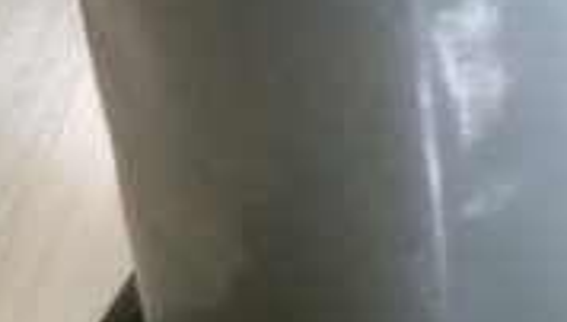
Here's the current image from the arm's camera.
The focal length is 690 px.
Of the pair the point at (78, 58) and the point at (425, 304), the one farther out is the point at (78, 58).
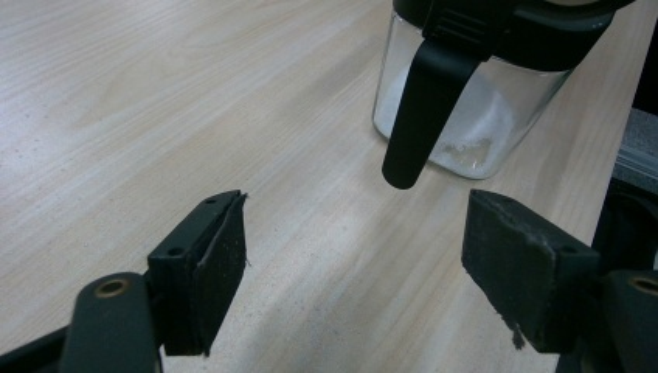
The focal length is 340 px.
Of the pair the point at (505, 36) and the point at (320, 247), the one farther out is the point at (320, 247).
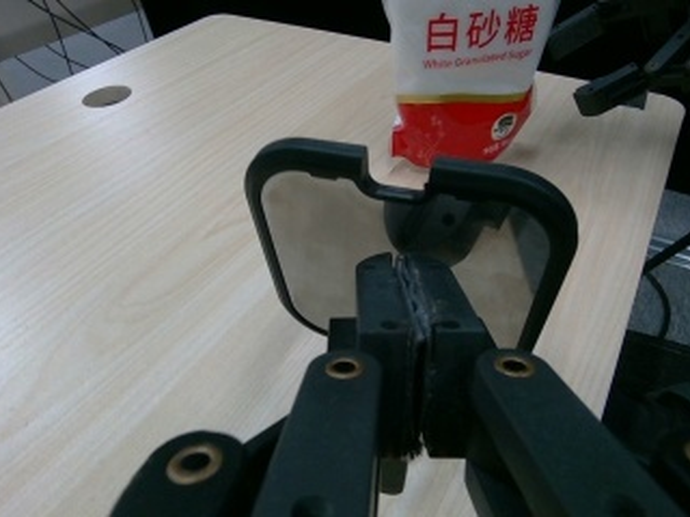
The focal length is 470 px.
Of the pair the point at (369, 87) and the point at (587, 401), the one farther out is the point at (369, 87).
